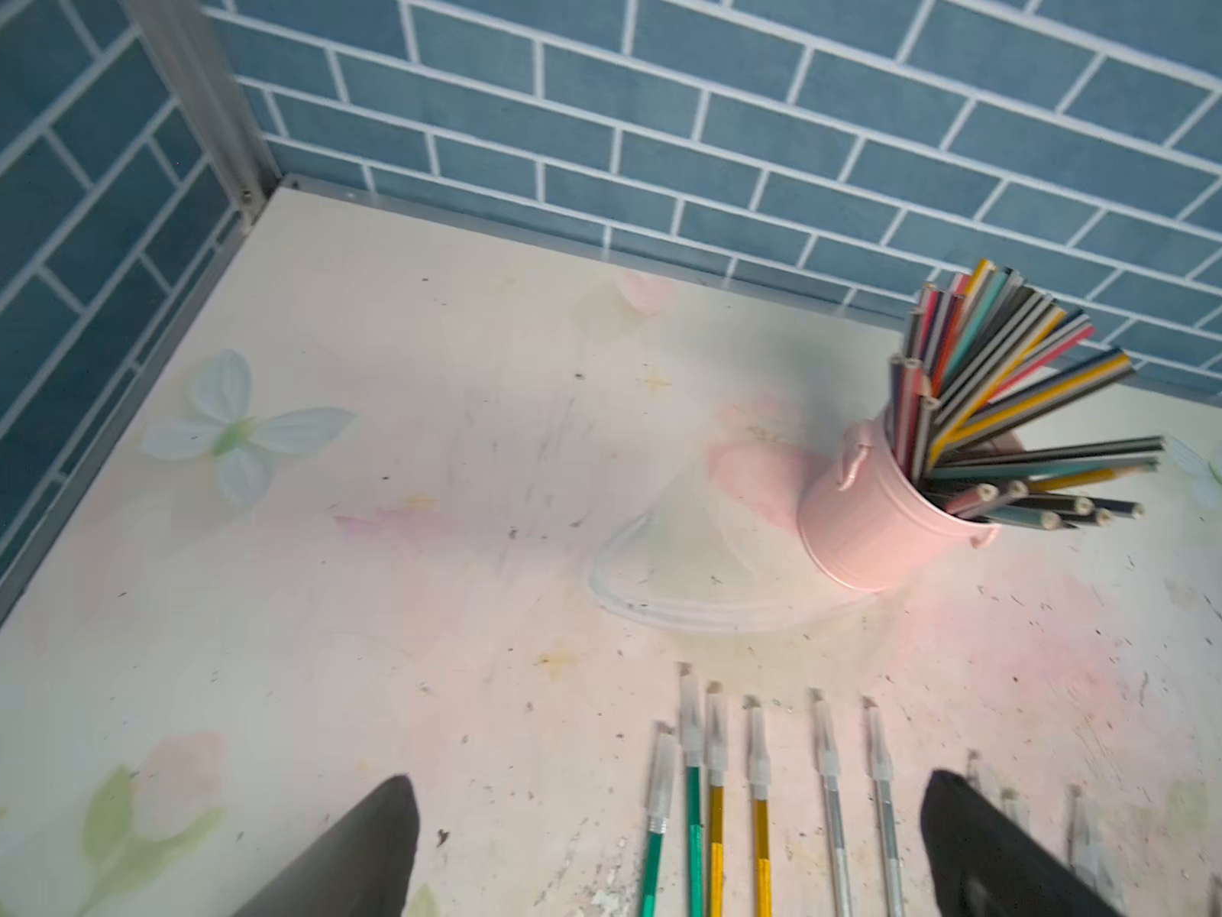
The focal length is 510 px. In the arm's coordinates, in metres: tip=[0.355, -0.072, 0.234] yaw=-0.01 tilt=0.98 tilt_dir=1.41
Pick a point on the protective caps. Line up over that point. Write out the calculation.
Protective caps: pixel (759, 759)
Where the gripper would land: (581, 783)
Offset right in the image ≈ 0.102 m
Offset up in the image ≈ 0.011 m
Image right, in the arm's axes = (cos(yaw), sin(yaw)) = (cos(-0.01), sin(-0.01)) = (1.000, -0.010)
Image up, in the arm's axes = (-sin(yaw), cos(yaw)) = (0.010, 1.000)
Move = offset right × image right + offset up × image up = 0.102 × (1.000, -0.010) + 0.011 × (0.010, 1.000) = (0.102, 0.010) m
Goal = tip + move = (0.355, -0.072) + (0.102, 0.010) = (0.457, -0.062) m
Length of the move = √(0.102² + 0.010²) = 0.102 m
Lined up already (within 0.02 m)? 0.102 ≥ 0.02, so no
